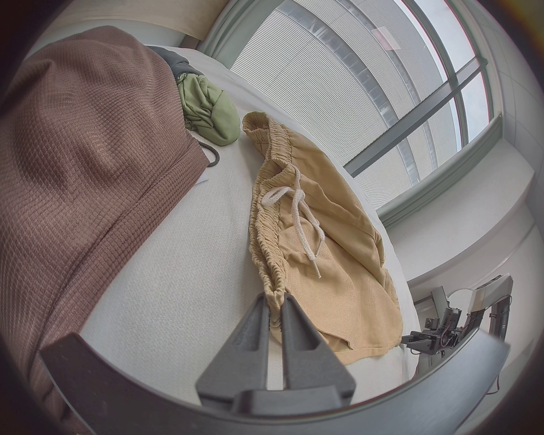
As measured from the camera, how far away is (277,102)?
924 millimetres

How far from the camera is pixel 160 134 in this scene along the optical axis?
0.265 ft

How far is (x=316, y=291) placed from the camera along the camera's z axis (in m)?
0.13

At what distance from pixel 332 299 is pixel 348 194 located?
0.13m

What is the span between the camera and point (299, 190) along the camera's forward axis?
0.15m

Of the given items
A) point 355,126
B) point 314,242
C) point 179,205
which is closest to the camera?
point 179,205

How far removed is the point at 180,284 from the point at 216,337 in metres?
0.04

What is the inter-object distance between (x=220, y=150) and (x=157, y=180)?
0.12 metres

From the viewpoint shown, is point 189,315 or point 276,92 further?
point 276,92

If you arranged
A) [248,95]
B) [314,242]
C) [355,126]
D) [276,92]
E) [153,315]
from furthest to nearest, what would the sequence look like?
1. [355,126]
2. [276,92]
3. [248,95]
4. [314,242]
5. [153,315]

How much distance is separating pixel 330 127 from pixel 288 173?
1262 millimetres

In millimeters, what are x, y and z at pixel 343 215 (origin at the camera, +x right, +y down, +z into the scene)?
(98, -3, 189)

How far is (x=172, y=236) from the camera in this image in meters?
0.09

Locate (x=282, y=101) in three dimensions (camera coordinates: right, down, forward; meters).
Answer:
(0.075, -0.876, 0.921)

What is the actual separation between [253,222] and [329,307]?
0.11 m

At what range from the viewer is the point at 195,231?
0.10m

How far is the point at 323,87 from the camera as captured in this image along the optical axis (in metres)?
0.83

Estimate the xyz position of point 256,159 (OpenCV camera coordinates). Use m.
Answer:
(-0.023, -0.089, 0.215)

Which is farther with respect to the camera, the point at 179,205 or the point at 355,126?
the point at 355,126

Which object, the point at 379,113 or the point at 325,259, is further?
the point at 379,113

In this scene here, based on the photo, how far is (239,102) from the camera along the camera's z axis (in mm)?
300

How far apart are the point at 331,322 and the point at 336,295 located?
33 mm

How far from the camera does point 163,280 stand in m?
0.07
